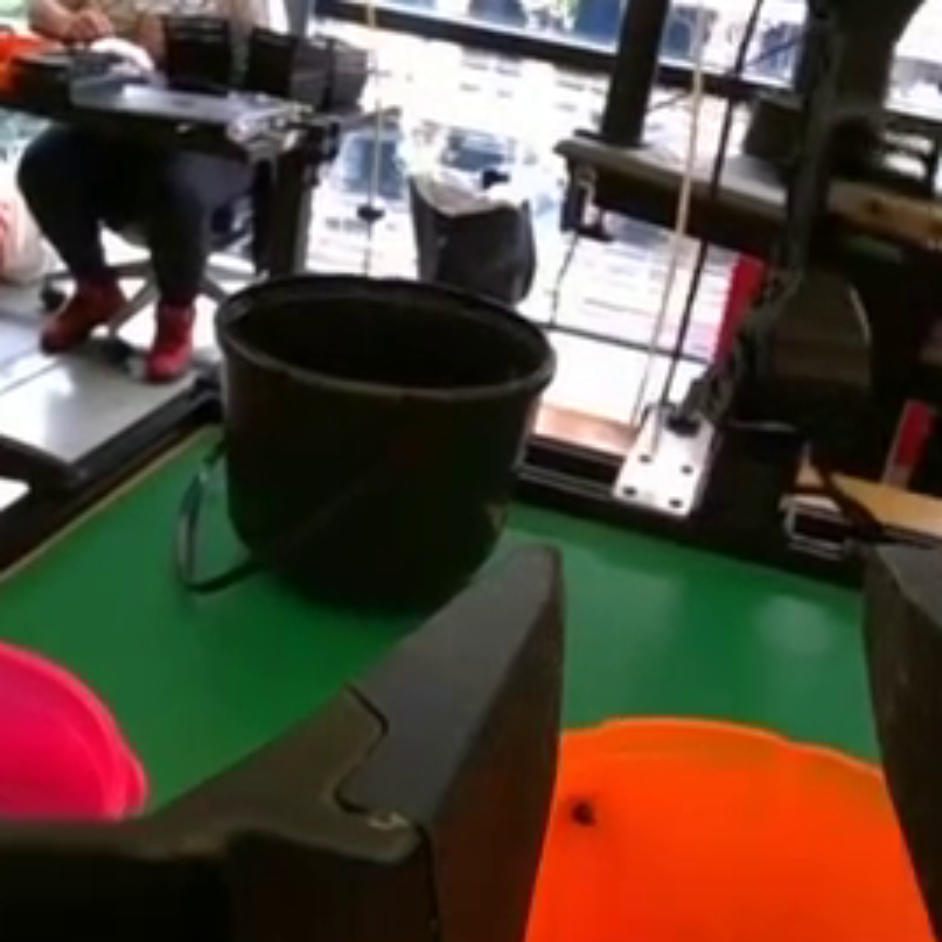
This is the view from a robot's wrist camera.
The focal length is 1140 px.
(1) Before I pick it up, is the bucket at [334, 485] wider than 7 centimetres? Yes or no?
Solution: Yes.
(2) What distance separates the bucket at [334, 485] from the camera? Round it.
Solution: 54 centimetres.
